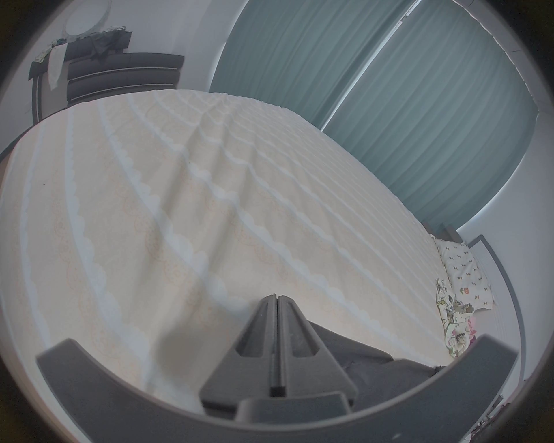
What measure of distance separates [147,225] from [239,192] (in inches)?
4.41

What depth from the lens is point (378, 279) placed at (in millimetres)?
221

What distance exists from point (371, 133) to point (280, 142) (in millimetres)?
1198

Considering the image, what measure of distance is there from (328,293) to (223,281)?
0.12m

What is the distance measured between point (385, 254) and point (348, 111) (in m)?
1.34

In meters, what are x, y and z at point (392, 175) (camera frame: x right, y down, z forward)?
(1.081, -0.434, 1.140)

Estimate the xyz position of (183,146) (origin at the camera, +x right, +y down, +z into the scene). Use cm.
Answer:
(-13.8, -11.3, 18.8)

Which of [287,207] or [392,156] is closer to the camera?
[287,207]

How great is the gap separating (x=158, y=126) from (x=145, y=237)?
0.23 m

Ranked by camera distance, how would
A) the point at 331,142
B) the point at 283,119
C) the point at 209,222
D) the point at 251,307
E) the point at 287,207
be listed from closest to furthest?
the point at 251,307, the point at 209,222, the point at 287,207, the point at 283,119, the point at 331,142

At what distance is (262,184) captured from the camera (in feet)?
0.73

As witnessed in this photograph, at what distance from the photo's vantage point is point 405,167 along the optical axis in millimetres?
1050

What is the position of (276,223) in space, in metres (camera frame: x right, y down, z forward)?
(0.000, 0.002, 0.188)

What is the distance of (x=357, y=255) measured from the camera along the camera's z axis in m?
0.23

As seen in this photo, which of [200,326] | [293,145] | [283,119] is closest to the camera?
[200,326]

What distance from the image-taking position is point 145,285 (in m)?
0.08

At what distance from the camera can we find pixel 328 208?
276 millimetres

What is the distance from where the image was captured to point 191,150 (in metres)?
0.19

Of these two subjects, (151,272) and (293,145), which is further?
(293,145)

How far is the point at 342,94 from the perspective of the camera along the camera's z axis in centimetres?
98.3

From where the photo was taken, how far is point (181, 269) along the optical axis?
0.347ft

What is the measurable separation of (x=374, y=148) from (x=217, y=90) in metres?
1.89

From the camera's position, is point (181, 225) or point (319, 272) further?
point (319, 272)
